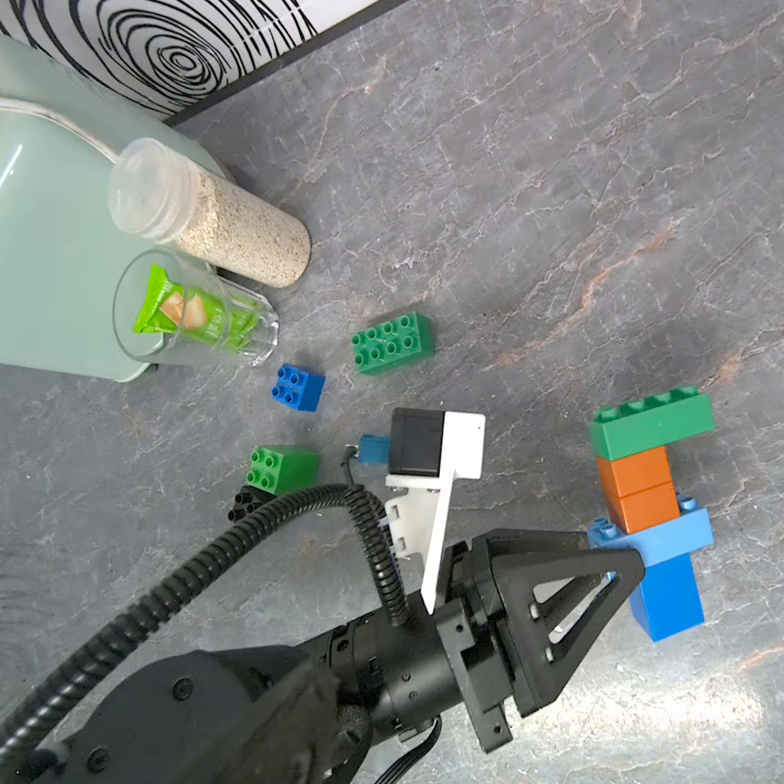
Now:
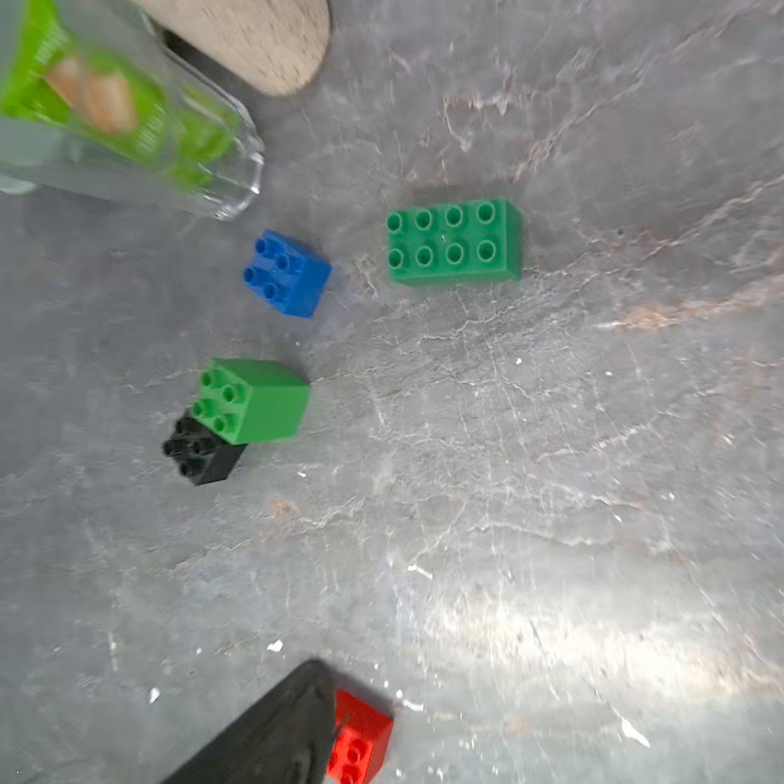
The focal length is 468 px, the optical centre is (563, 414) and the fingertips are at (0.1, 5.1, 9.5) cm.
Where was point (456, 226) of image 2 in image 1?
[390, 333]
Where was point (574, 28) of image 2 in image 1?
[441, 216]
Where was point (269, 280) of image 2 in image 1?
[287, 392]
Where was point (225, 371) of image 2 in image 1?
[266, 450]
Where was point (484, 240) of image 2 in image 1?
[406, 336]
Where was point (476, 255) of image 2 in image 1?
[403, 346]
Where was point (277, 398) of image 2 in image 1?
[299, 461]
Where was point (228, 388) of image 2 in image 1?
[268, 458]
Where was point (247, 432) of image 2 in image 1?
[282, 485]
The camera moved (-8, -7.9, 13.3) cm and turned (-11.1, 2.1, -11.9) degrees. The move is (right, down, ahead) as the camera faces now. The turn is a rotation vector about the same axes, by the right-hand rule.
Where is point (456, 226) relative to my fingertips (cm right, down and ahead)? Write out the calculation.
In image 1: (390, 333)
Lens distortion: small
Corrected for the turn = (390, 333) rotated by (11.1, -2.1, 11.9) degrees = (391, 194)
Shift in x = 391 − 456 = -65 px
Pixels from centre = 391 − 563 = -172 px
Depth = (focal length × move right − pixels from centre × move ahead) / shift = (468 × (-8) − (-172) × 13.3) / (-65) = (-3744 − (-2287.6)) / (-65) = -1456.4 / (-65) = 22.4 cm
Right of the camera ≈ -5.1 cm
Down from the camera ≈ -8.4 cm
From the fingertips = (right, down, depth) − fingertips = (-5.1, -8.4, 22.4) − (0.1, 5.1, 9.5) = (-5.2, -13.5, 12.9) cm
If I closed now, would that point be between the fingertips? no
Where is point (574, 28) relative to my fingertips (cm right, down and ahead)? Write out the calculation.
In image 1: (441, 216)
Lens distortion: small
Corrected for the turn = (441, 216) rotated by (11.1, -2.1, 11.9) degrees = (466, 69)
Shift in x = 466 − 574 = -108 px
Pixels from centre = 466 − 563 = -97 px
Depth = (focal length × move right − pixels from centre × move ahead) / shift = (468 × (-8) − (-97) × 13.3) / (-108) = (-3744 − (-1290.1)) / (-108) = -2453.9 / (-108) = 22.7 cm
Right of the camera ≈ 0.5 cm
Down from the camera ≈ -17.5 cm
From the fingertips = (right, down, depth) − fingertips = (0.5, -17.5, 22.7) − (0.1, 5.1, 9.5) = (0.4, -22.6, 13.2) cm
If I closed now, would that point be between the fingertips? no
